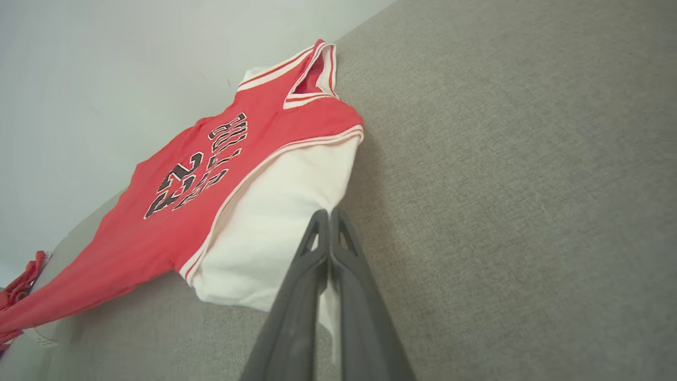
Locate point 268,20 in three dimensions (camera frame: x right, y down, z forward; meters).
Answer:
(-0.132, -0.355, 0.471)

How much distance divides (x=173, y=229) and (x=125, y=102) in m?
0.512

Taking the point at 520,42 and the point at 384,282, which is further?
the point at 520,42

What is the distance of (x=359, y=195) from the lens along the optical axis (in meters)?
0.186

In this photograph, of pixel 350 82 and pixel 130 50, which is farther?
pixel 130 50

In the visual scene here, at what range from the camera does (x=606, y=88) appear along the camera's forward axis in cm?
14.0

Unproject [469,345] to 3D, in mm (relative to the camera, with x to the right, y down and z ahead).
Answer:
(61, 62, 119)

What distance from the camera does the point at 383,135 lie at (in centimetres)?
20.3

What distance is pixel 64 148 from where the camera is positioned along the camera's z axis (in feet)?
1.907

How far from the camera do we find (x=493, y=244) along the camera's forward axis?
0.133 metres

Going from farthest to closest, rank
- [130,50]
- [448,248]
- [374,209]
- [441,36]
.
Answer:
1. [130,50]
2. [441,36]
3. [374,209]
4. [448,248]

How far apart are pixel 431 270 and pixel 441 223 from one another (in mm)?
28

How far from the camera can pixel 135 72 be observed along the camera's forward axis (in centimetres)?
49.8

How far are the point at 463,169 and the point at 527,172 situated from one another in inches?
1.31

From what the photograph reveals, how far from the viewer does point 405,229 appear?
0.159 meters

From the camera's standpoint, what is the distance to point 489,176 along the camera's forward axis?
149mm

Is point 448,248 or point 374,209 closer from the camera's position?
point 448,248

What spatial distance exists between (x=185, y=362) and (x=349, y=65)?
0.325 meters

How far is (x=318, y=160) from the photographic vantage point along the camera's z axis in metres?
0.166

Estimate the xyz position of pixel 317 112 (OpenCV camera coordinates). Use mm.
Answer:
(-18, -80, 209)

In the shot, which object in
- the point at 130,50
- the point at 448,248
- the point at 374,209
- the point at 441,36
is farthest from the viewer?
the point at 130,50

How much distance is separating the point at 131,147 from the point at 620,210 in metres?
0.817

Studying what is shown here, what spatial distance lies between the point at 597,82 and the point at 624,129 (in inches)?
1.56
